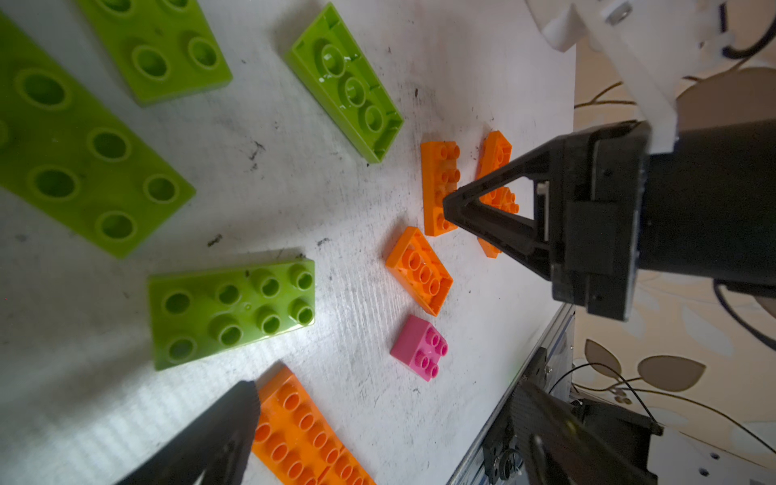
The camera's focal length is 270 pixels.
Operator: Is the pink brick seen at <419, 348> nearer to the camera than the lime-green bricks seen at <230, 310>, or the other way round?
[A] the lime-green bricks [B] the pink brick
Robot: A
